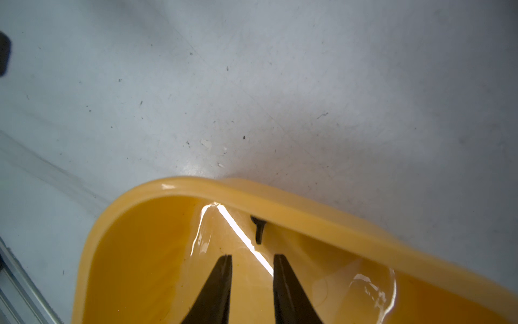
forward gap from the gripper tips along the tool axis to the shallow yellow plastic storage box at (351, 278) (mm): 6
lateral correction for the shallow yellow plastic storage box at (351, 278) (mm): right by 58
